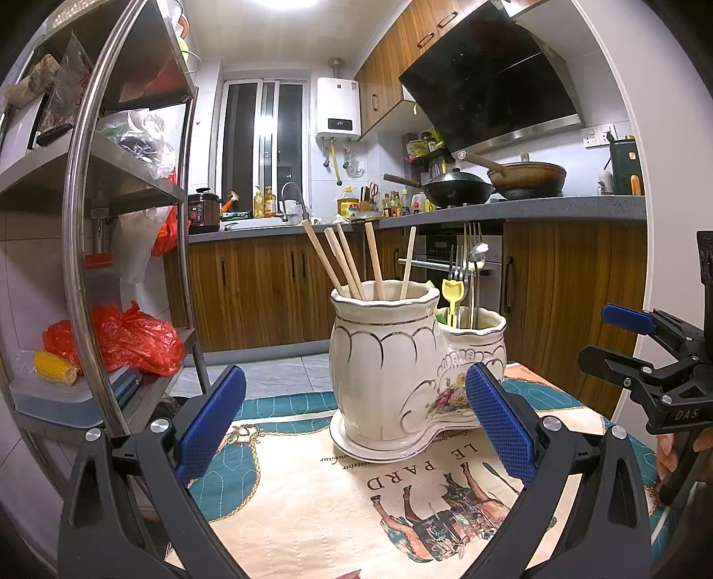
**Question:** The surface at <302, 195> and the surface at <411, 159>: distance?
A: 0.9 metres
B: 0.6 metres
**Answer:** A

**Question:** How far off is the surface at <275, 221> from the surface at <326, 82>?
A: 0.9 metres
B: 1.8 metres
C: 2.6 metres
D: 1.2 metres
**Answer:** D

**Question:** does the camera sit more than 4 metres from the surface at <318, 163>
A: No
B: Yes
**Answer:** A

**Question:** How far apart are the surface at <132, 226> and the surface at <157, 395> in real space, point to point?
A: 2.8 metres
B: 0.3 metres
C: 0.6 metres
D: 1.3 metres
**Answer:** C

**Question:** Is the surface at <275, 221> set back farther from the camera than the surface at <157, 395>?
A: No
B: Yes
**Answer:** B

